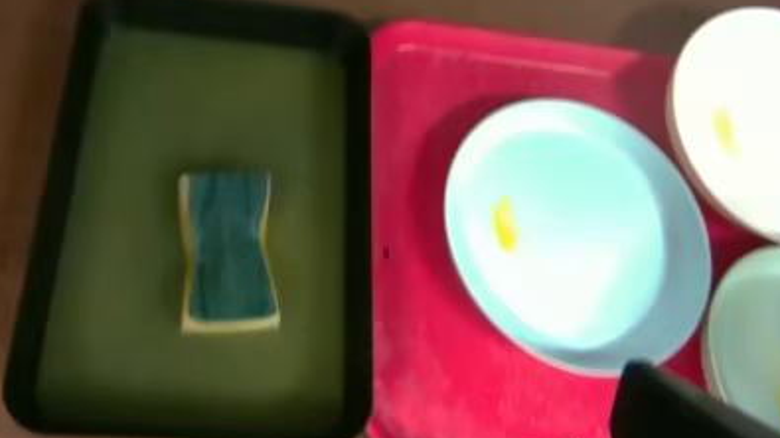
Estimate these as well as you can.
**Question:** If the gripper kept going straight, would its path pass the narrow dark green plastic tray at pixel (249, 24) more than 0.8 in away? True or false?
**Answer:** True.

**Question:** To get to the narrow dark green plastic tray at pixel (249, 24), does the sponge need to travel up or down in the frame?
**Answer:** Up.

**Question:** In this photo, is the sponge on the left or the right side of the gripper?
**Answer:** Left.

